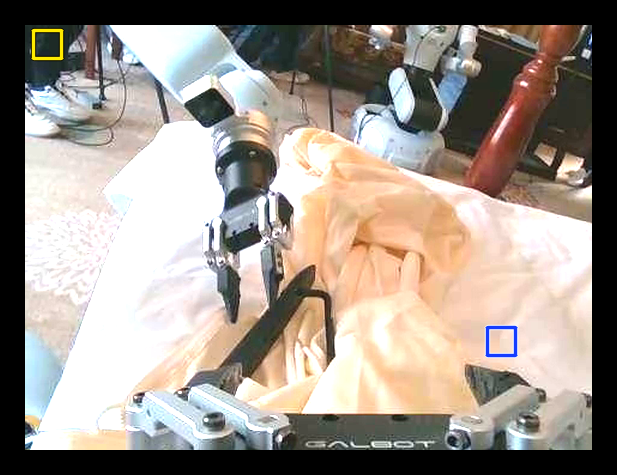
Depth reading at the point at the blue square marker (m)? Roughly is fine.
Around 0.5 metres.
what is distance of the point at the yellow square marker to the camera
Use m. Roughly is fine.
Around 1.9 metres.
